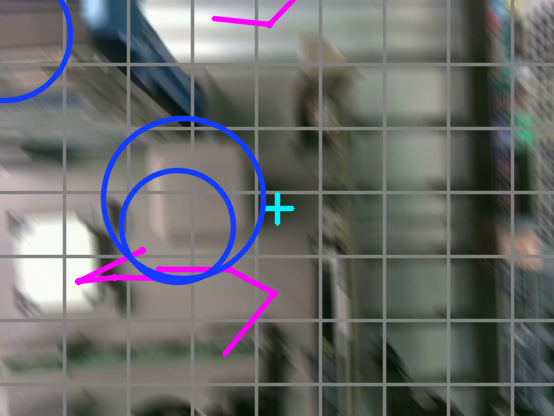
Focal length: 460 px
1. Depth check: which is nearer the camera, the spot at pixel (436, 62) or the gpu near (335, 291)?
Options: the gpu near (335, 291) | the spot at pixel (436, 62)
the gpu near (335, 291)
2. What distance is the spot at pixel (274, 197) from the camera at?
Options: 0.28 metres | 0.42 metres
0.28 metres
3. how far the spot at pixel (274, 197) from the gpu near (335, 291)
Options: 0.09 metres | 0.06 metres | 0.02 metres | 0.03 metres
0.09 metres
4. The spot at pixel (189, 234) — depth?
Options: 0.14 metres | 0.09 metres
0.14 metres
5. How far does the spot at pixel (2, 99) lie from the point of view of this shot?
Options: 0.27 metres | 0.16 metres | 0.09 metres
0.16 metres
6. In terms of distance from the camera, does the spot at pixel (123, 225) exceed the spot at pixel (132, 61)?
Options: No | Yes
Yes
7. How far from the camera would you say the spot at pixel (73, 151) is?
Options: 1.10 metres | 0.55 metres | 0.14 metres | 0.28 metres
0.28 metres
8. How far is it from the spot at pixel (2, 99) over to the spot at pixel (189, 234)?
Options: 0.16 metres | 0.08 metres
0.08 metres
